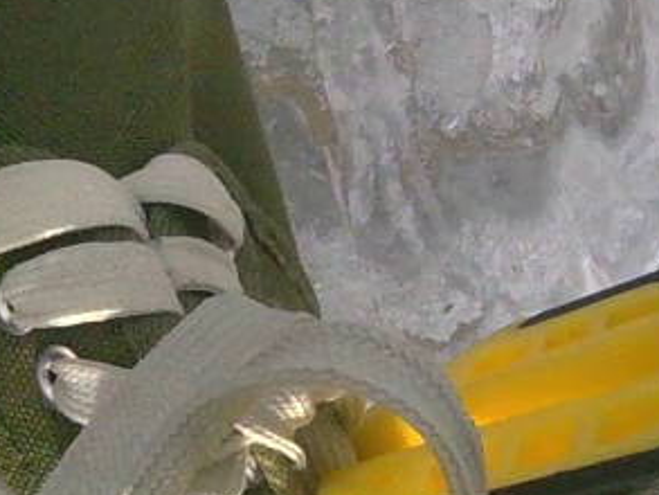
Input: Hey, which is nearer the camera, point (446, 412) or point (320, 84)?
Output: point (446, 412)
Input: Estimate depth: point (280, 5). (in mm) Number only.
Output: 241
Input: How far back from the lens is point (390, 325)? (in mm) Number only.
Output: 248
